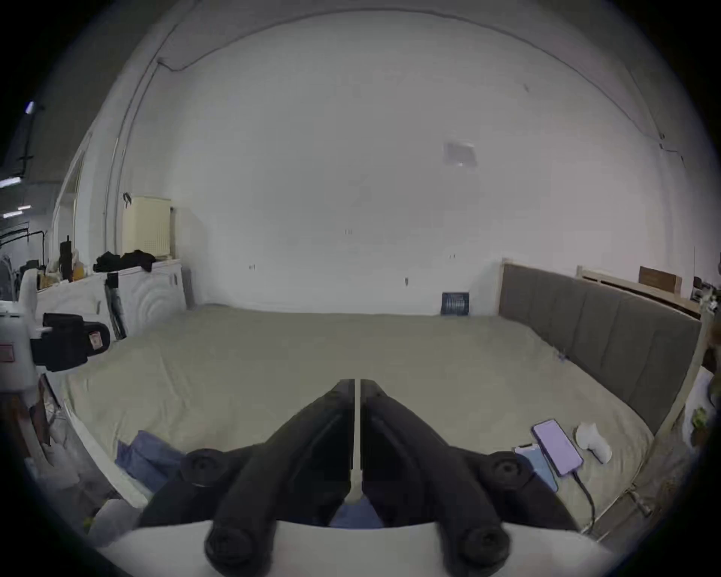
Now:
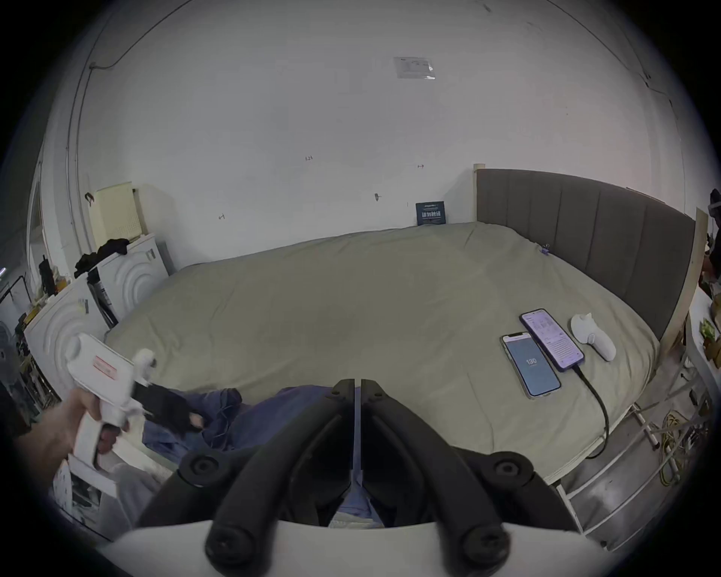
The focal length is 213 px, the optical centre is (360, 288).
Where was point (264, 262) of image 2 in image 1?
[289, 327]
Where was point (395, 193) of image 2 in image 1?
[425, 280]
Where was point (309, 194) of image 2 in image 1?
[343, 267]
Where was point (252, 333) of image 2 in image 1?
[276, 412]
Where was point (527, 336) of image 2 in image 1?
[536, 447]
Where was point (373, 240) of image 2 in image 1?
[398, 327]
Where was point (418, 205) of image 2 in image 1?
[444, 294]
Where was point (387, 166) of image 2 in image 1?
[421, 253]
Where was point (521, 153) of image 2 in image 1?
[547, 246]
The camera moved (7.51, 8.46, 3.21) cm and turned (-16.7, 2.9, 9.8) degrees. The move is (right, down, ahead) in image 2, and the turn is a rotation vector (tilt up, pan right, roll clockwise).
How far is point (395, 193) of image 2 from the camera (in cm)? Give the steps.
Match in image 1: (425, 280)
Lens distortion: too large to triangulate
Estimated depth ≈ 112.1 cm
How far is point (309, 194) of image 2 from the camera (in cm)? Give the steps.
Match in image 1: (343, 267)
Lens distortion: too large to triangulate
Estimated depth ≈ 110.7 cm
